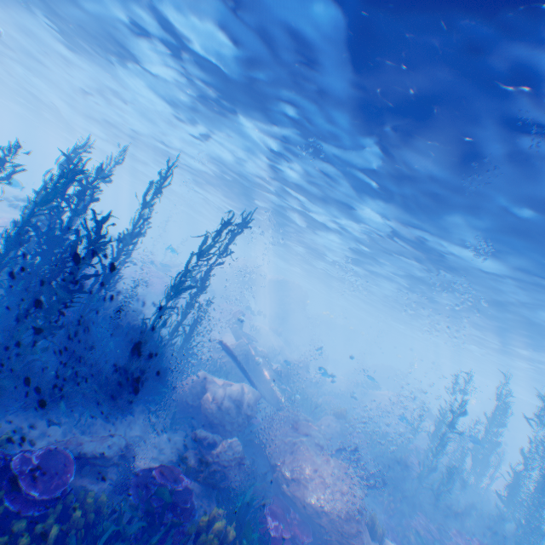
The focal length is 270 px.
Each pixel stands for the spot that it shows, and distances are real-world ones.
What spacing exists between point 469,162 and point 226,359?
1611cm

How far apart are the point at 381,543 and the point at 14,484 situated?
11575 mm

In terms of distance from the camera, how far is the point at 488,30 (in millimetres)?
5594

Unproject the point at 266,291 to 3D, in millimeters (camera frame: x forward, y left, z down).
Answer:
(42719, 868, 3004)

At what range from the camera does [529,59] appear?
18.6ft

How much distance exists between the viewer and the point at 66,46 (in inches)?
623

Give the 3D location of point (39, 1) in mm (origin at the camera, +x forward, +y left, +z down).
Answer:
(12992, 11104, -12931)

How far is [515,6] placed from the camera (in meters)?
5.08

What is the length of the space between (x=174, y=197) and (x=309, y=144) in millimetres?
40153

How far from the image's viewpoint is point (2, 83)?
33.2m

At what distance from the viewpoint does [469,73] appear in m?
6.49

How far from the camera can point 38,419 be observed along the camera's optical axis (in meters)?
7.35

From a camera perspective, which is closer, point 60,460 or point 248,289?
point 60,460

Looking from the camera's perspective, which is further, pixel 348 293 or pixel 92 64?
pixel 348 293

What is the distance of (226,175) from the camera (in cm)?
2239

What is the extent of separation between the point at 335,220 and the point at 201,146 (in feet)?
35.8

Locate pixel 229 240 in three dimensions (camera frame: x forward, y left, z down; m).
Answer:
(11.67, 1.84, -1.37)

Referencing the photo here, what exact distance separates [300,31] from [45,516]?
13.0 m

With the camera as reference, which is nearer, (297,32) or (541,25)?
(541,25)

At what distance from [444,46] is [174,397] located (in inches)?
569

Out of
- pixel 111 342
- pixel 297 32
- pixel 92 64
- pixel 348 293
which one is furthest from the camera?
pixel 348 293

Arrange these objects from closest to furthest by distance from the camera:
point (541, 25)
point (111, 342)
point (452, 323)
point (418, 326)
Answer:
point (541, 25), point (111, 342), point (452, 323), point (418, 326)

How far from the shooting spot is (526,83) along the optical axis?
6098 millimetres
